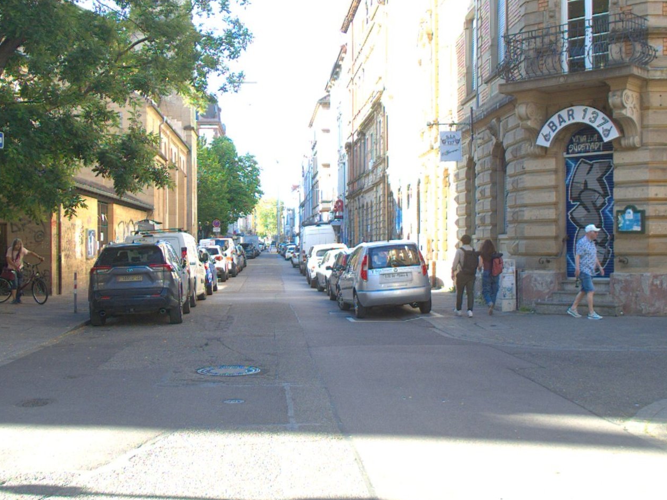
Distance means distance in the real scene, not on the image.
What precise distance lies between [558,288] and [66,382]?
39.0 feet

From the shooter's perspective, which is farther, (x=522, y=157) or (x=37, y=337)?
(x=522, y=157)

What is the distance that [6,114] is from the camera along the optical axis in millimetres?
17602

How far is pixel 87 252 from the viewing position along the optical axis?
30.4 metres

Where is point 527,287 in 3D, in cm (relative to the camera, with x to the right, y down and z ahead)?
(421, 79, 1896)

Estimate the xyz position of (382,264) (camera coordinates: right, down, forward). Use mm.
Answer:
(1062, 305, 18994)

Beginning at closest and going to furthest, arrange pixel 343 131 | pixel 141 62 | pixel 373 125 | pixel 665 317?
pixel 665 317
pixel 141 62
pixel 373 125
pixel 343 131

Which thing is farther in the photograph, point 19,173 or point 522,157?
point 522,157

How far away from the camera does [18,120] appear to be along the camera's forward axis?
1761 centimetres

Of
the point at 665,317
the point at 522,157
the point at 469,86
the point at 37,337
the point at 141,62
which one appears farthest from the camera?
the point at 469,86

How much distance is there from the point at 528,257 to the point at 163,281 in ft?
25.9

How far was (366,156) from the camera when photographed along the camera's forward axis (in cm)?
5149

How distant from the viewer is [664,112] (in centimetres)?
1723

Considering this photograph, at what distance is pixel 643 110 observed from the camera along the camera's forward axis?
57.0 feet

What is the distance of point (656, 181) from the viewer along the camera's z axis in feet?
56.7

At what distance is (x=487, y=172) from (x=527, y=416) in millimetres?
15207

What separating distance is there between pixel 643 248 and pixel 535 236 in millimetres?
2317

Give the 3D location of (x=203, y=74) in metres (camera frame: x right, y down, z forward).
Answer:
(-3.82, -4.92, 25.10)

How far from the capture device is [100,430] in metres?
7.03

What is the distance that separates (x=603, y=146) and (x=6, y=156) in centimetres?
1231

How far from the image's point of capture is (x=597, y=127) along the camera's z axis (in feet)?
59.4

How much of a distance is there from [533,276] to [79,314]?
1003 centimetres

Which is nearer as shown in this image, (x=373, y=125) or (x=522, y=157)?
(x=522, y=157)
